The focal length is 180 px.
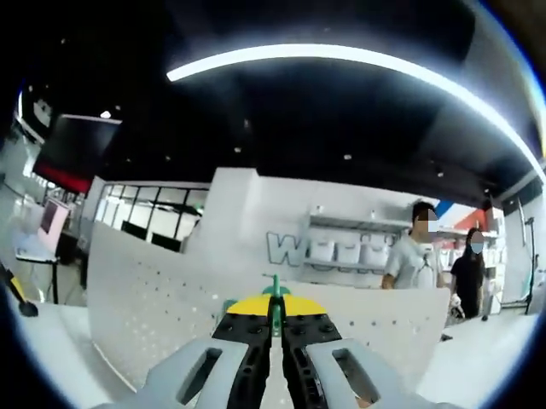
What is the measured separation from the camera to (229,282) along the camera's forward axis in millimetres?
190

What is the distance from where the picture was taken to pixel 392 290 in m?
0.154

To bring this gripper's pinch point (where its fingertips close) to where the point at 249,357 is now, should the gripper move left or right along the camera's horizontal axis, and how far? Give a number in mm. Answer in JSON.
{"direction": "left", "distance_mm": 20}

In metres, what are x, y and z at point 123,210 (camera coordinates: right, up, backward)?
(-4.644, -0.011, -4.052)

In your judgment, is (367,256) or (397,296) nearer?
(397,296)

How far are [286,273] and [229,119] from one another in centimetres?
224.0

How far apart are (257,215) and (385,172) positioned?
6.932ft

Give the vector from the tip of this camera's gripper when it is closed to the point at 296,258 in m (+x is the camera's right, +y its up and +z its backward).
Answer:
(0.285, -0.637, -2.398)

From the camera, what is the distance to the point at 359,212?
2.561 m

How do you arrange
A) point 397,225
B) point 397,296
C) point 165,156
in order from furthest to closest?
point 165,156 > point 397,225 > point 397,296

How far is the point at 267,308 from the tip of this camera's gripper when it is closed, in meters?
0.046

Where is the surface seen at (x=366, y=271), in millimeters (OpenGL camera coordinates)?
(1196, -806, -2079)

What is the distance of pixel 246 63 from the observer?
129.5cm

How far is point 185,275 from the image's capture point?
20.1 cm

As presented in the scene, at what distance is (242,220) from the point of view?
2672mm

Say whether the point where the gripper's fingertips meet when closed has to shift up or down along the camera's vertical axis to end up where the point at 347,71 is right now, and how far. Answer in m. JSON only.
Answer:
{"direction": "up", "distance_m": 1.335}

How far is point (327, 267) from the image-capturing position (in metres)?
2.187

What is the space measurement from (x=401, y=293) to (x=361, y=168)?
259.1 centimetres

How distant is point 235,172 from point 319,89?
1.980m

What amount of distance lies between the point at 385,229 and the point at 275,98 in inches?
88.06

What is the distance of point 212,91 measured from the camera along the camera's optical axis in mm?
1646

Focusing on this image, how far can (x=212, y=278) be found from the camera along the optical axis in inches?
7.66

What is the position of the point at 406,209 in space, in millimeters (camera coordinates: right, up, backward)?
(2112, 22, -2371)

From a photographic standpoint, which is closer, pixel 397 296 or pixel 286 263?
pixel 397 296

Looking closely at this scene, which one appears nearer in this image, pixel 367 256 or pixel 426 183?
pixel 367 256

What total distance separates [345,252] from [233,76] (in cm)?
230.0

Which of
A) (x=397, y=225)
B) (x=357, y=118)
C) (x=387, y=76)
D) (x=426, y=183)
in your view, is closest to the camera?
(x=387, y=76)
